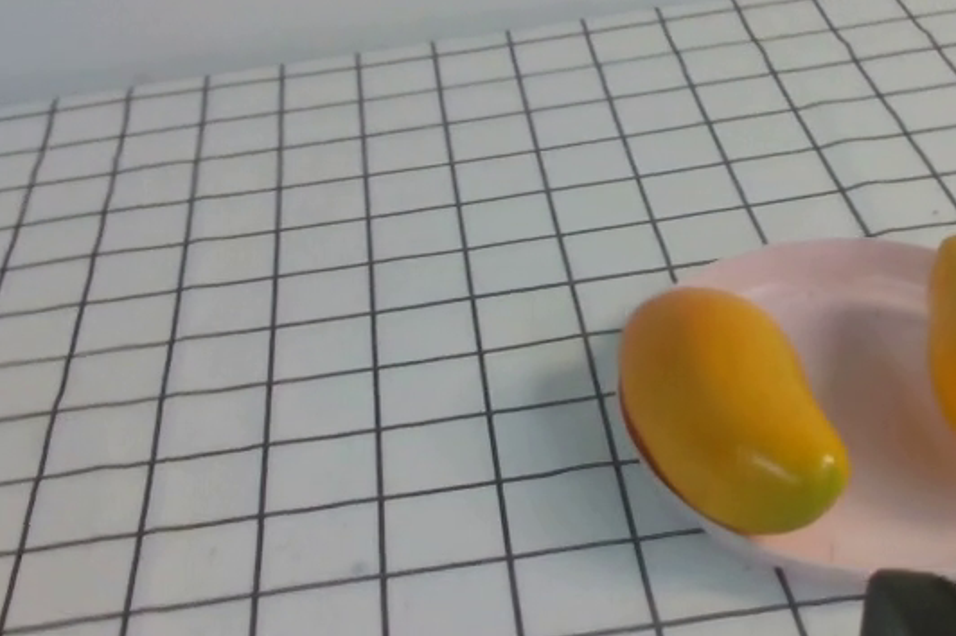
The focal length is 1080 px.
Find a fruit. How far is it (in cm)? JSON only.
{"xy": [728, 423], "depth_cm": 37.1}
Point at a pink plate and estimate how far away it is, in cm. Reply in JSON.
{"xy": [924, 507], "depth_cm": 40.7}
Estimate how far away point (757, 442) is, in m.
0.365
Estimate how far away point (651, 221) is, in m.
0.551
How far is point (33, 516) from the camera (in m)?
0.456
